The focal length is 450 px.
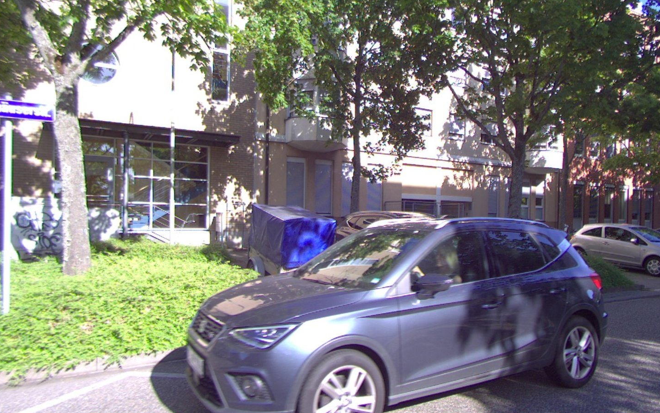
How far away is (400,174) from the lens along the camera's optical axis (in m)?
22.5

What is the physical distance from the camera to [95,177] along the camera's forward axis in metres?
20.0

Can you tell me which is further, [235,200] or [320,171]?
[320,171]

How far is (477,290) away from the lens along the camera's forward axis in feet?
11.7

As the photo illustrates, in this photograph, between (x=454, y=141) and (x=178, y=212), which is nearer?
(x=178, y=212)

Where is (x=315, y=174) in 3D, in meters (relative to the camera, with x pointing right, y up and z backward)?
(-0.66, 1.36, -20.10)

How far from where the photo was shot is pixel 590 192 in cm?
3073

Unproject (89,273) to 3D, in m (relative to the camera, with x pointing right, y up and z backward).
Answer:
(-3.21, -0.86, -6.08)

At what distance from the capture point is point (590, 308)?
416 centimetres

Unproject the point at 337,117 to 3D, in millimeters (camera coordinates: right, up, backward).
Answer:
(261, 2756, -14684)

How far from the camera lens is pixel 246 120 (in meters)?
18.5

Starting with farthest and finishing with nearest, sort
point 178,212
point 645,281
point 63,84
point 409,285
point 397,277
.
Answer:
point 178,212, point 645,281, point 63,84, point 397,277, point 409,285

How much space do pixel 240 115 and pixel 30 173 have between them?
7484 mm

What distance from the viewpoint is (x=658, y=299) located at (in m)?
8.80

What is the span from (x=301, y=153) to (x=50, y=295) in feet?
49.5

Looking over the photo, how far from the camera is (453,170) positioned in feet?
79.7

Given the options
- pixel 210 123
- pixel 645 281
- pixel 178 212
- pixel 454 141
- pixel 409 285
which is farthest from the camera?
pixel 454 141

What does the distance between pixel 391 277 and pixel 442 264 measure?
1.41 ft

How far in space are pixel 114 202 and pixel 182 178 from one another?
4.26 m

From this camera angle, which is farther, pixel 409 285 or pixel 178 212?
pixel 178 212

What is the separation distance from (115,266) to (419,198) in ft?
52.0

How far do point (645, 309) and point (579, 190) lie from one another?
2480 centimetres

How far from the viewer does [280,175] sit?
19.2 meters
